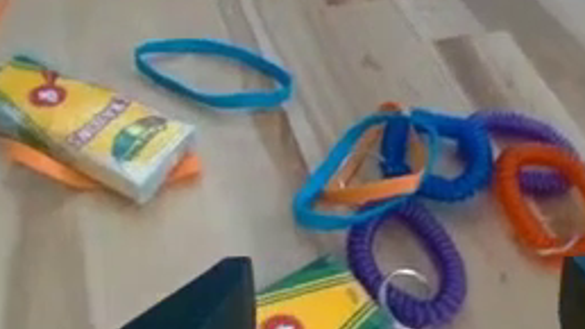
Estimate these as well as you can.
For the point at <554, 82> and the point at <486, 212>, whose distance to the camera is larger?
The point at <554, 82>.
Guess how far the point at <261, 184> is from the lens.
About 30.9 cm.
What's the camera's distance to the point at <28, 69>?
About 32.8 cm.
Give the depth of the point at <132, 225> relative to the camera.
About 29.2 cm.
How far would I have to move to get from the point at <529, 252> to the point at <486, 212> in a straight line?
About 2.5 cm.
I'd like to know the distance between the point at <132, 225> and the point at <261, 184>.
About 5.4 cm.
